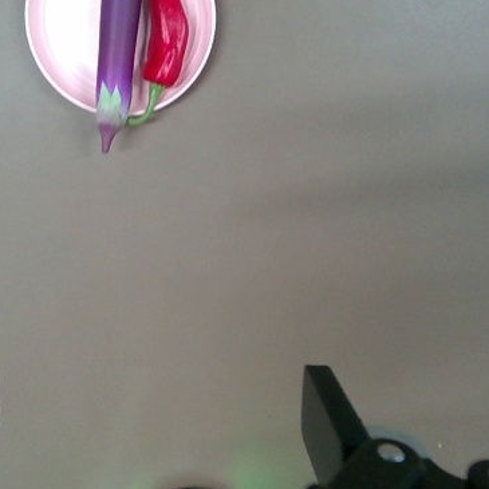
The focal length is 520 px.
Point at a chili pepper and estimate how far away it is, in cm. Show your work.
Pixel: (169, 20)
Endpoints: (150, 38), (187, 44)
Span in the image = sqrt((187 - 150)^2 + (44 - 38)^2) = 37 px
True span ≈ 3.8 cm
Distance = focal length * true span / span in the image = 520 * 3.8 / 37 = 53.4 cm
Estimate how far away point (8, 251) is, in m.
0.62
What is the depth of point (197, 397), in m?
0.66
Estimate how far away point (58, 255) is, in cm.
61.9
